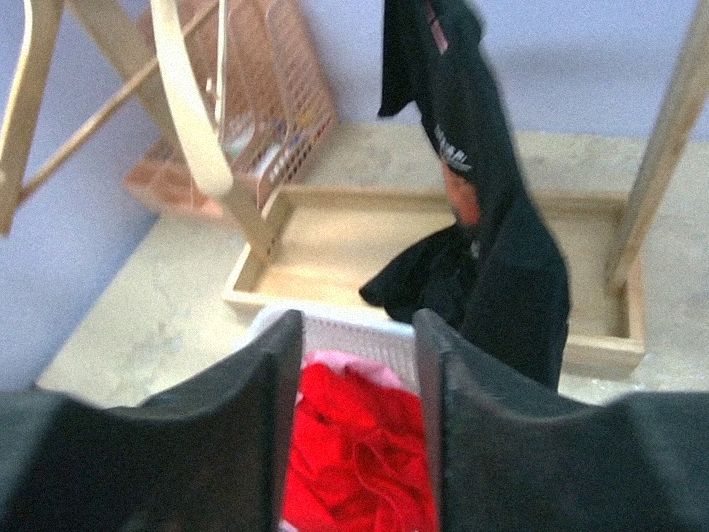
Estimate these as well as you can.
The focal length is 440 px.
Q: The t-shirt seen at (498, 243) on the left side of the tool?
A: no
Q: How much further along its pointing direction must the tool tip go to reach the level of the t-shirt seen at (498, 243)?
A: 6.7 centimeters
